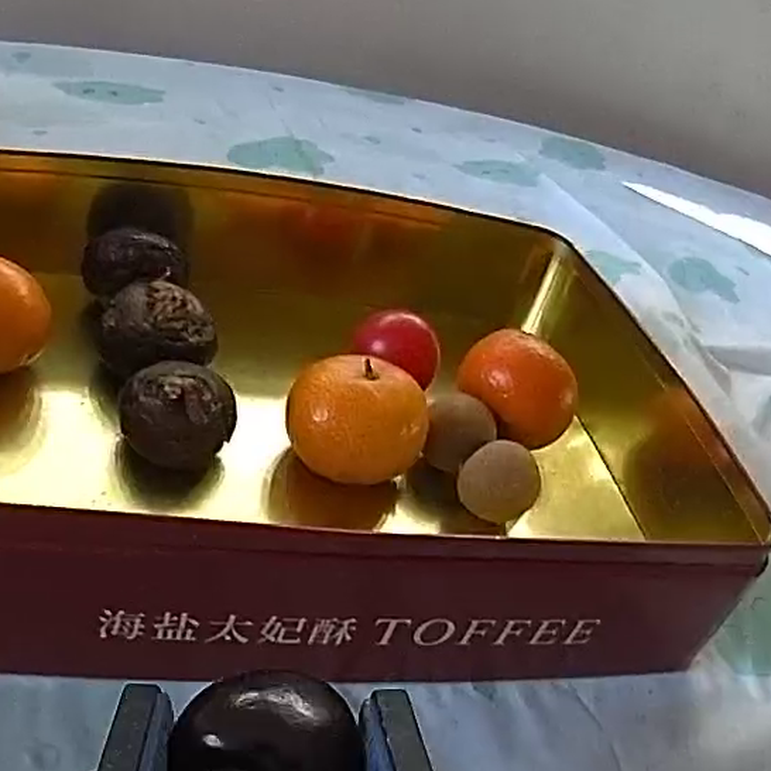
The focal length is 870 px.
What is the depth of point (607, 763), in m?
0.200
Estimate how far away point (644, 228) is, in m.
0.510
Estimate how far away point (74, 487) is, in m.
0.235
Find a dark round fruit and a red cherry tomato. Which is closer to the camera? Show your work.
Dark round fruit: pixel (269, 756), depth ≈ 11.1 cm
Red cherry tomato: pixel (394, 336), depth ≈ 28.0 cm
Compare the depths: 11.1 < 28.0
Closer to the camera: dark round fruit
